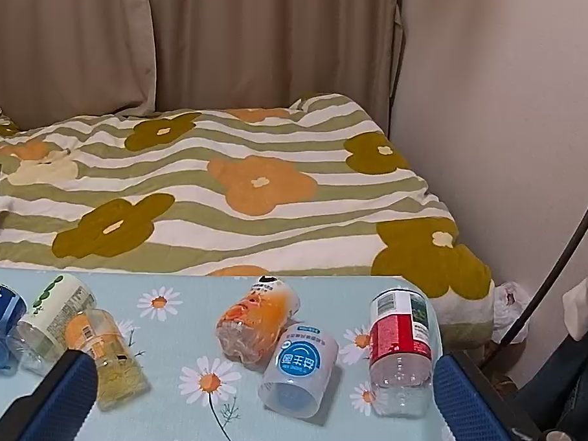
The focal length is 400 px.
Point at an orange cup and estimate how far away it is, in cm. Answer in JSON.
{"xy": [258, 326], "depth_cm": 38.5}
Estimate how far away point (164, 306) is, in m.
0.470
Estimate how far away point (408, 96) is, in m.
1.390
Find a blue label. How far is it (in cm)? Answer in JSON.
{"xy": [300, 371], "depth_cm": 33.3}
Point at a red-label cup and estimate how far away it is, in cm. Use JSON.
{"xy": [399, 344], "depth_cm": 35.7}
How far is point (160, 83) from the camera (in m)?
1.457
